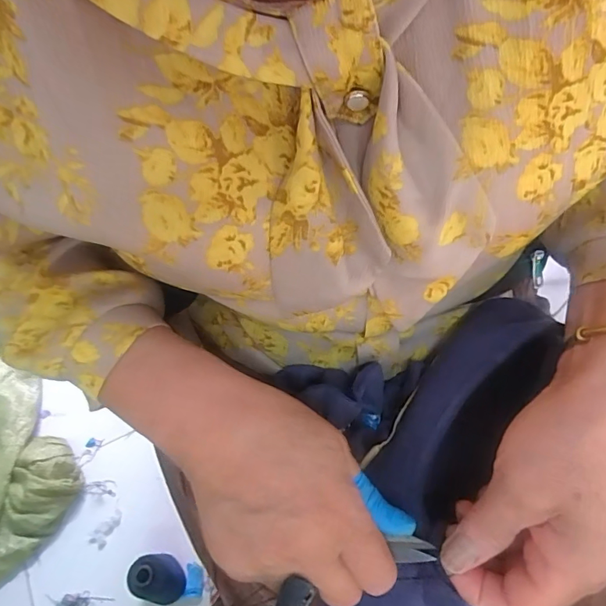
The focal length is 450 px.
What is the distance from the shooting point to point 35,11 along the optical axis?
162 mm

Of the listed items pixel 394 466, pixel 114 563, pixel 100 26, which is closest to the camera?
pixel 100 26

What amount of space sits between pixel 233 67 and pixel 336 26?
4.1 cm

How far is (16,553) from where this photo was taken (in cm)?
69.1

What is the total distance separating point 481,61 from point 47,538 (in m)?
0.850

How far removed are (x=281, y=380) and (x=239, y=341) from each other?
0.132 feet

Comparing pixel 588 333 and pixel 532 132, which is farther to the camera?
pixel 588 333

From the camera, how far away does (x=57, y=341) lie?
244 millimetres

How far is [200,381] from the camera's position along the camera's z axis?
0.768ft

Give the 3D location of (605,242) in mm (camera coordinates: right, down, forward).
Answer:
(171, -34, 252)

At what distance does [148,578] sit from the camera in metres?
0.586

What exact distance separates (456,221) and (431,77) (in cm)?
6.2

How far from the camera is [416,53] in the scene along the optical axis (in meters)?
0.189

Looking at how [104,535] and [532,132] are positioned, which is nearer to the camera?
[532,132]

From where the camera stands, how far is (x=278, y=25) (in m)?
0.170

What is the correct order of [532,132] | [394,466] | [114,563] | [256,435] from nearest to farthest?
[532,132], [256,435], [394,466], [114,563]

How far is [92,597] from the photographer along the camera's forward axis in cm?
67.6

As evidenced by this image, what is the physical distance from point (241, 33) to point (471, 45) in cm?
8.9

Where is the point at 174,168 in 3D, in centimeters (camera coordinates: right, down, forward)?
(-5.5, -5.8, 19.9)

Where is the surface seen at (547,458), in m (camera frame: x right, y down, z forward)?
(0.110, 0.070, 0.199)

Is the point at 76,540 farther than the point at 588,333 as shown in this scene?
Yes

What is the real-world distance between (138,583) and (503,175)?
65.7 centimetres

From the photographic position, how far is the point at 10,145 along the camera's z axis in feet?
0.625
